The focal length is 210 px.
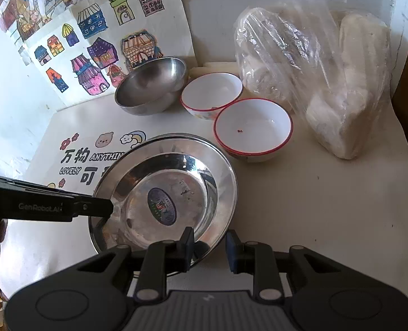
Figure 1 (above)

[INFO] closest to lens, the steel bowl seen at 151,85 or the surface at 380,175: the surface at 380,175
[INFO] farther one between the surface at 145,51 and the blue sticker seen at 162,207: the surface at 145,51
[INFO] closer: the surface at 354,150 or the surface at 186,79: the surface at 354,150
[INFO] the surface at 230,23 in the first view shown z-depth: 27.1 cm
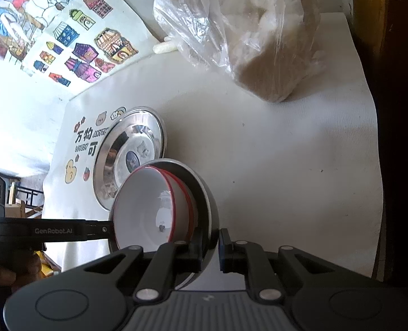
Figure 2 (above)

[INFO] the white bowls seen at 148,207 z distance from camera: 17.5 cm
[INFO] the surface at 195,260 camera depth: 8.8 cm
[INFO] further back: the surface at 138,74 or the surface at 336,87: the surface at 138,74
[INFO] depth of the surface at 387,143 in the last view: 15.5 cm
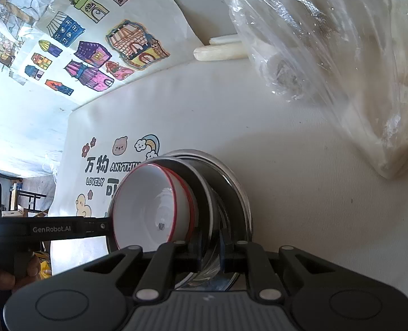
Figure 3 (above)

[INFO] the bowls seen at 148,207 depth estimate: 17.3 cm
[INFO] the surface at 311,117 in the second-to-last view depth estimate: 20.5 cm
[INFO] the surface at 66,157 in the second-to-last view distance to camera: 47.1 cm
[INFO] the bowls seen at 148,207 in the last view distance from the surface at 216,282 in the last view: 8.5 cm
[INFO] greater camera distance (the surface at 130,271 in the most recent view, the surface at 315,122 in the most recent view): the surface at 315,122 in the most recent view
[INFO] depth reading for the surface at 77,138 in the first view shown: 37.0 cm
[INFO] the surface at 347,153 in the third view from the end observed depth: 19.0 cm
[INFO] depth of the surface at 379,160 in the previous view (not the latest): 15.4 cm
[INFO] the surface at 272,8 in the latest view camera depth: 10.6 cm
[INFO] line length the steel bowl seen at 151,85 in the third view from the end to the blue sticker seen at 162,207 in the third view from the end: 23.0 cm
